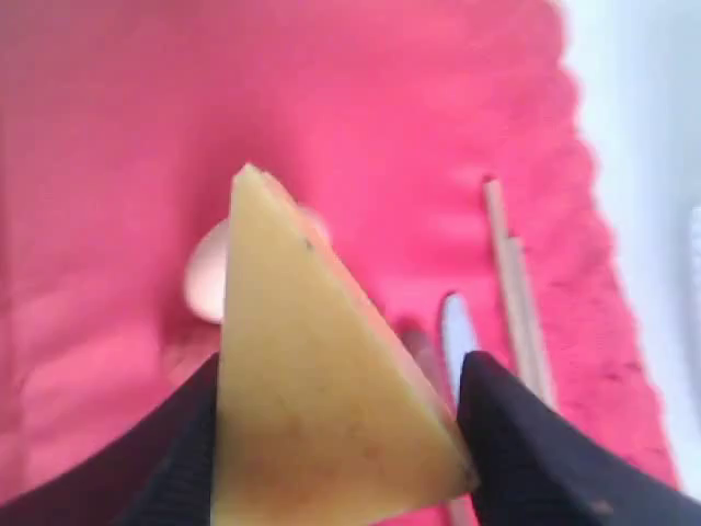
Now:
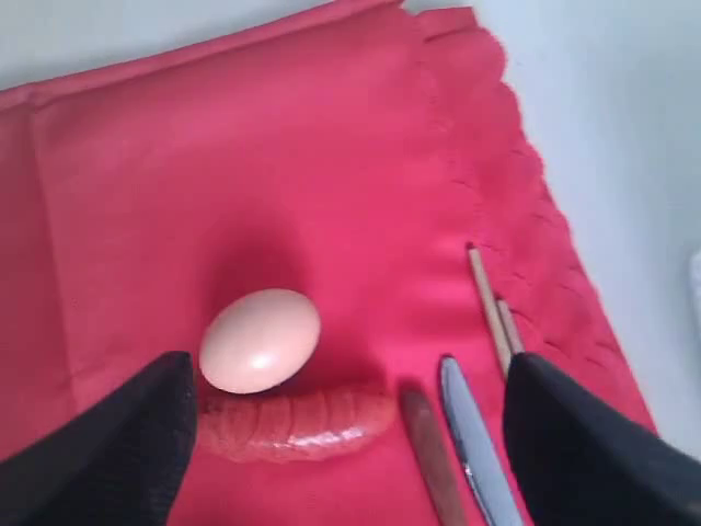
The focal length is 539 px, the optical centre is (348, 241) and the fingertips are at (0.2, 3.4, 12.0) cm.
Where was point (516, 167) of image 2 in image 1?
[550, 98]
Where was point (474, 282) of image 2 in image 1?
[487, 217]
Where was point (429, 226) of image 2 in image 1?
[448, 152]
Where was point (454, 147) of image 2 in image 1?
[485, 70]
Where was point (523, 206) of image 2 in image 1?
[550, 140]
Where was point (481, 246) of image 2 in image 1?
[501, 177]
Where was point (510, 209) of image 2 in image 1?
[537, 143]
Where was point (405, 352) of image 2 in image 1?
[409, 285]
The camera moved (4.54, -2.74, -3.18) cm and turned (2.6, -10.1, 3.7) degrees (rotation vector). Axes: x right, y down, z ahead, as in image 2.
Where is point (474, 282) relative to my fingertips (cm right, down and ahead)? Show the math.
Match in image 1: (487, 217)
Lens distortion: small
Corrected for the turn = (487, 217) rotated by (-2.6, 10.1, -3.7) degrees = (593, 228)
Disparity in x = 593 - 474 = 119 px
Pixels from centre = 593 - 348 = 245 px
Depth = (focal length * move right - pixels from centre * move ahead) / disparity = (539 * 4.54 - 245 * (-3.18)) / 119 = (2447.06 - (-779.1)) / 119 = 3226.16 / 119 = 27.1 cm
Right of the camera = (x - centre x) * depth / focal length = (474 - 348) * 27.1 / 539 = 6.3 cm
Down from the camera = (y - centre y) * depth / focal length = (282 - 241) * 27.1 / 539 = 2.1 cm
Offset = (right, down, depth) - fingertips = (6.3, 2.1, 27.1) - (0.2, 3.4, 12.0) = (6.1, -1.3, 15.1) cm
If I closed now, would that point be between the fingertips? no
